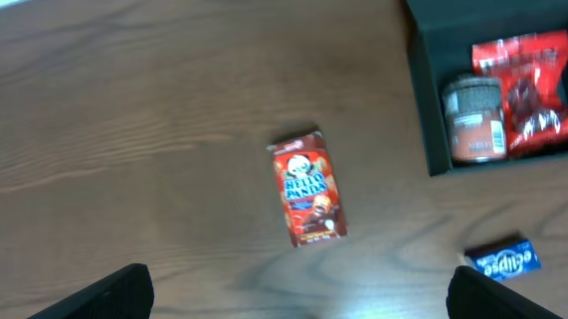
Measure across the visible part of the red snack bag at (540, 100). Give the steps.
True span ≈ 15.0 cm
Edge pixels: (515, 37), (557, 142)
Span in pixels = √((557 − 515)² + (142 − 37)²) = 113 px
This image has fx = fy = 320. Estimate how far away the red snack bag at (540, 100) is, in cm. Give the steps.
Distance = focal length × true span / span in pixels = 320 × 15.0 / 113 = 42.5 cm
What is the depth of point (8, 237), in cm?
53.9
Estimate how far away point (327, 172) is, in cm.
44.4
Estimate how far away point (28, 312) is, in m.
0.517
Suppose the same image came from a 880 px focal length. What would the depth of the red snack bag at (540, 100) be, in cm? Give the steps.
Distance = focal length × true span / span in pixels = 880 × 15.0 / 113 = 116.8 cm
